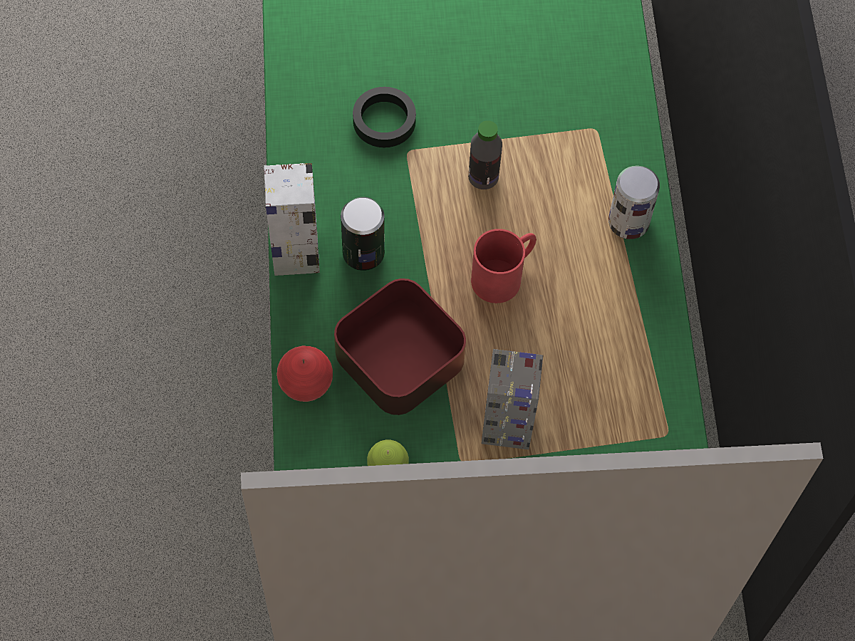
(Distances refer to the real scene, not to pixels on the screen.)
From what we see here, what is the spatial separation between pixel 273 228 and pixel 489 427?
43.6 centimetres

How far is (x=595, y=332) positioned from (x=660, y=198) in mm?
269

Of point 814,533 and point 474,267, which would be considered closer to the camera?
point 474,267

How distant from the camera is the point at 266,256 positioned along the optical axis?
359.3cm

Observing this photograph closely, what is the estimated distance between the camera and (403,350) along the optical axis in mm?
2565

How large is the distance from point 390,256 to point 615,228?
357 mm

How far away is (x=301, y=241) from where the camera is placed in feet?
8.310

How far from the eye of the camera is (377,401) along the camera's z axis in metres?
2.514

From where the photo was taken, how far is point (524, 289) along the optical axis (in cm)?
262.0

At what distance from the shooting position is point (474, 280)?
2591mm

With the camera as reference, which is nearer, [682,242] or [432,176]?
[432,176]

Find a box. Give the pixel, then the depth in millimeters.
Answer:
(511,399), 2344 millimeters

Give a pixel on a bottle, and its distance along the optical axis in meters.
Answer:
(485, 156), 2.612 meters

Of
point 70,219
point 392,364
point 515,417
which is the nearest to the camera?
point 515,417

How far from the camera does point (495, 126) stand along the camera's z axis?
258.8 cm

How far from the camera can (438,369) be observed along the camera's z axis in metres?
2.481

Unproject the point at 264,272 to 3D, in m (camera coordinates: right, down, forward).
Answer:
(-0.347, -0.102, 3.575)

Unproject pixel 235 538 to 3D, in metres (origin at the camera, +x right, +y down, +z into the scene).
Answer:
(-0.378, 0.429, 3.308)

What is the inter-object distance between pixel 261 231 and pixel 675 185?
2.998 ft
